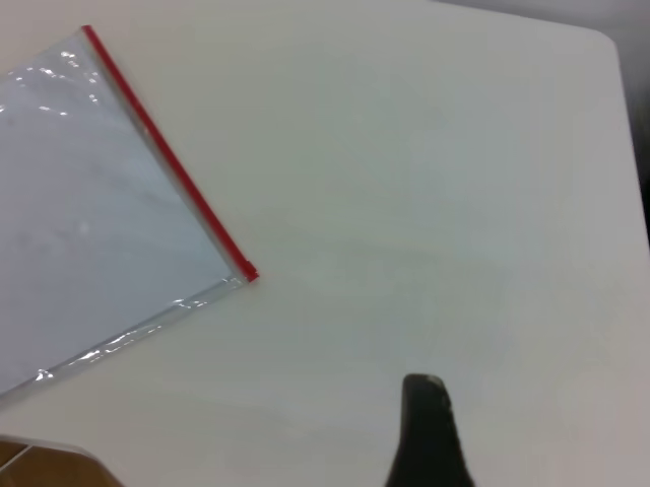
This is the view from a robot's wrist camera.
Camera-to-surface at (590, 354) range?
0.519 m
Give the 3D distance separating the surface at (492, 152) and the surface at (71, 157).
0.408 m
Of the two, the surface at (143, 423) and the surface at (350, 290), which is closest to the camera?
the surface at (143, 423)
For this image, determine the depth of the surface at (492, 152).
0.630 m
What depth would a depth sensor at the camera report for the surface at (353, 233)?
0.561 m
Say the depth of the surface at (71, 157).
0.576 m
